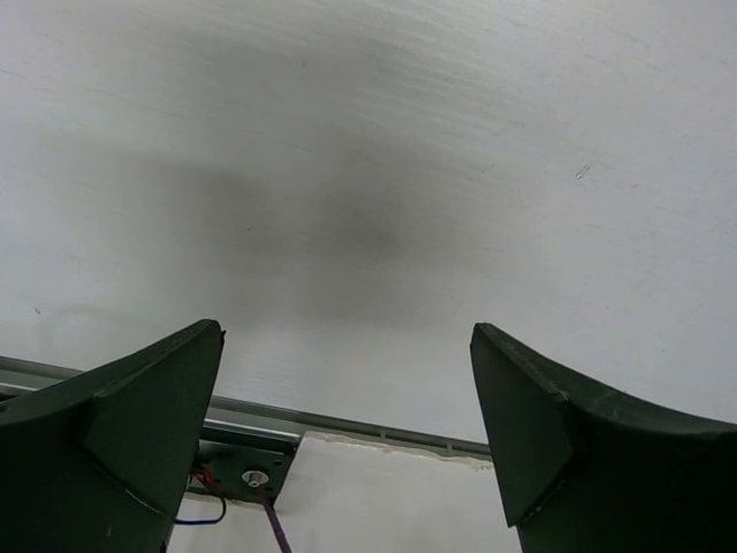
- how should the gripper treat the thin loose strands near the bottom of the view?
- keep the fingers clear of them so they don't get snagged or pulled.
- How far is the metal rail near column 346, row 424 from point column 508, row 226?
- 178 millimetres.
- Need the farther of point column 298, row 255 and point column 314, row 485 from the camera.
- Point column 314, row 485.
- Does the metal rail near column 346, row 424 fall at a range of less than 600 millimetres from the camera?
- Yes.
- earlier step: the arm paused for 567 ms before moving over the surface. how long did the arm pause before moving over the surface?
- it paused for 567 ms.
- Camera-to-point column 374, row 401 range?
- 291 millimetres.
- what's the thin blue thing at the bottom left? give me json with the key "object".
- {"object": "wire"}
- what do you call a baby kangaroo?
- a joey
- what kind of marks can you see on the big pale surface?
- it has faint scratches and a few small dark scuffs.
